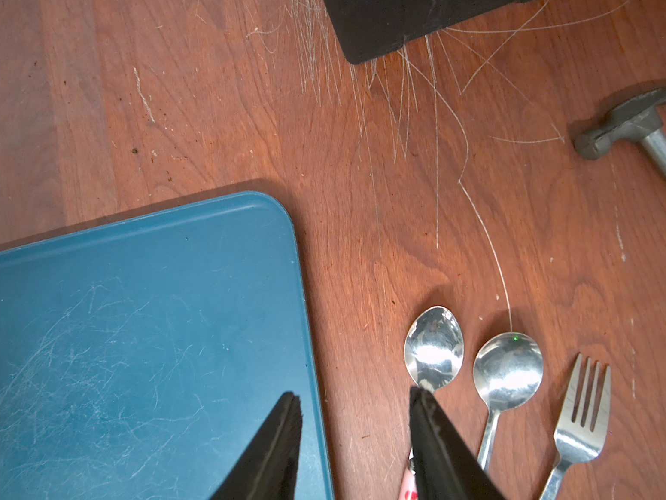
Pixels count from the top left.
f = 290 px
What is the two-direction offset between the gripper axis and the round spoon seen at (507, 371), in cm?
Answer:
9 right, 5 down
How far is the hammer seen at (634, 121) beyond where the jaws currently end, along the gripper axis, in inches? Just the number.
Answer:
4
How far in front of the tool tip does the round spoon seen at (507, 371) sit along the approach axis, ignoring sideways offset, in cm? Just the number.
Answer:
6
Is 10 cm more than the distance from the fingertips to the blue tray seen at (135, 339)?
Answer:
No.
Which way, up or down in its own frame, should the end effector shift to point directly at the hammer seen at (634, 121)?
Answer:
up
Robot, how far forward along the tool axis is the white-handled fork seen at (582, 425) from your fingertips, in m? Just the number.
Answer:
0.04
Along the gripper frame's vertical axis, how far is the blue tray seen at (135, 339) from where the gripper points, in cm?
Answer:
8 down
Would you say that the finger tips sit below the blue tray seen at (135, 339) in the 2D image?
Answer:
Yes.
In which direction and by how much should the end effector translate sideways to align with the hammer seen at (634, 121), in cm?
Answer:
15 right
